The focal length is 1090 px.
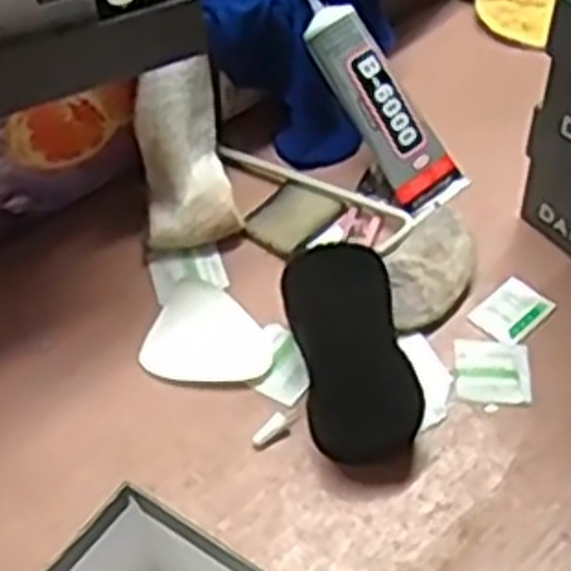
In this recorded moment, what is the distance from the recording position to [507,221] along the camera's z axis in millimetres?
712

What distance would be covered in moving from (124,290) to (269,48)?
0.592ft

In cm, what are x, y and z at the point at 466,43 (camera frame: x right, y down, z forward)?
(13.7, -18.1, 82.5)

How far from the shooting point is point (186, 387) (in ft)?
2.102

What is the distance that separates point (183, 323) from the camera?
0.664m

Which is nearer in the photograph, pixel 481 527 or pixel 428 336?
pixel 481 527

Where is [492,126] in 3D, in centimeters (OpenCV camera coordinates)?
(15.2, -11.6, 79.9)

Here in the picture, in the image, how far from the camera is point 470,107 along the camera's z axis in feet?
2.662

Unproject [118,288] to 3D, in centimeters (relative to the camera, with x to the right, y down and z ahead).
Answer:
(-10.4, 0.2, 68.5)

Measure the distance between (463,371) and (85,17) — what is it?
28.8cm

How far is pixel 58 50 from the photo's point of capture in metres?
0.580

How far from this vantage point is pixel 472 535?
0.574 meters

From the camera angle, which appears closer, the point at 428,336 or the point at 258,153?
the point at 428,336

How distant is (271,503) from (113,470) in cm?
9.1

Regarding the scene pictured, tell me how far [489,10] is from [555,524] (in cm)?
41.5

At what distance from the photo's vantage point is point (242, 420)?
62.3cm

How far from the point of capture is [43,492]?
60.5 centimetres

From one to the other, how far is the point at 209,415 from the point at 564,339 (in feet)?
0.717

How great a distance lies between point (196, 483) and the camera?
600mm

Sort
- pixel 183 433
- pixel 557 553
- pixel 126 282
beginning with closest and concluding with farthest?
pixel 557 553 → pixel 183 433 → pixel 126 282

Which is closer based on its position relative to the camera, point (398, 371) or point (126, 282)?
point (398, 371)

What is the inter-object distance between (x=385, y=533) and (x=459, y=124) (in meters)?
0.350

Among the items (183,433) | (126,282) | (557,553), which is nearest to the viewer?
(557,553)
